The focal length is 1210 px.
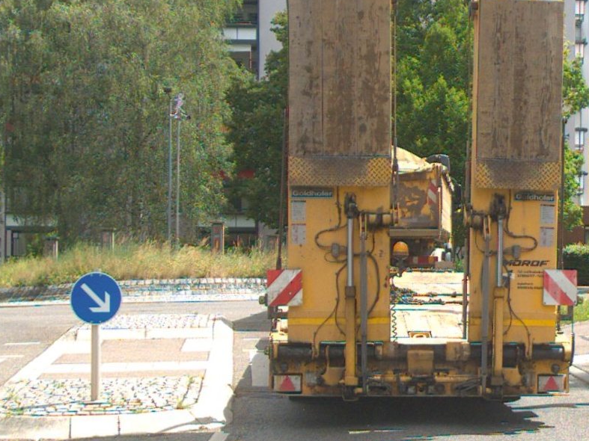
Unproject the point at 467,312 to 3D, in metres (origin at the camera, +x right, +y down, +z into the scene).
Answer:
(1.63, 0.83, 11.37)

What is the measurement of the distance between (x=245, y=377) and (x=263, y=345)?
4.30 metres

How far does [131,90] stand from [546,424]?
46273 mm

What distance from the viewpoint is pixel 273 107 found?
2175 inches

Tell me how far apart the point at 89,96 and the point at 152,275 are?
23.9 metres

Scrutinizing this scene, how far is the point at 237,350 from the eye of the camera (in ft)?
55.8

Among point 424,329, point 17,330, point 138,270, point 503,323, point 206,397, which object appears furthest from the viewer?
point 138,270

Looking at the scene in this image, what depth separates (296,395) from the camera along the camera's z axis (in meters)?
10.0

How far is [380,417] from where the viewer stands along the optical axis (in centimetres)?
1070

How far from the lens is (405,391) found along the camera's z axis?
9.86 meters

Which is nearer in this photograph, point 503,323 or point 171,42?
point 503,323

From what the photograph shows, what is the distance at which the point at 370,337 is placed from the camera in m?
9.58

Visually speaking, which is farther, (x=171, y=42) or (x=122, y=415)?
(x=171, y=42)

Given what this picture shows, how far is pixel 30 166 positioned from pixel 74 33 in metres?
6.59

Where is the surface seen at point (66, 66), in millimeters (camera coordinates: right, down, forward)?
(-9791, -6381, 54450)

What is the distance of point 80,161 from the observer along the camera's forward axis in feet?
181

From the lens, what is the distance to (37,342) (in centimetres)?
1926

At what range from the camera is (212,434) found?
9888 millimetres

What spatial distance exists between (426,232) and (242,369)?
6.83m

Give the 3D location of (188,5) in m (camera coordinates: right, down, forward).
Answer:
(-5.23, -10.36, 62.65)

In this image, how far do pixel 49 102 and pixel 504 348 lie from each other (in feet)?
160

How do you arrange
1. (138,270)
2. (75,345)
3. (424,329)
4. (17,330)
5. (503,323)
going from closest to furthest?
(503,323)
(424,329)
(75,345)
(17,330)
(138,270)

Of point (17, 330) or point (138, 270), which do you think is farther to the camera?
point (138, 270)
